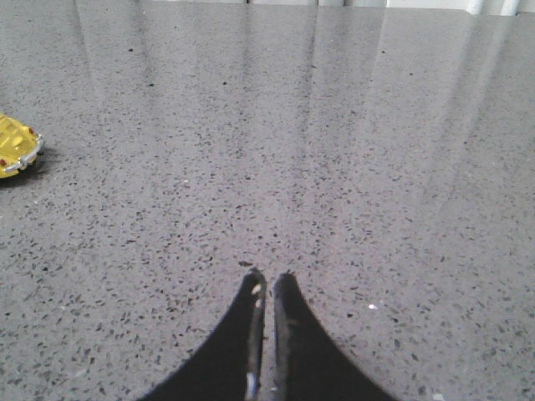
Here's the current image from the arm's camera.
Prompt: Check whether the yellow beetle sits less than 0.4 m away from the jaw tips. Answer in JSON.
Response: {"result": true}

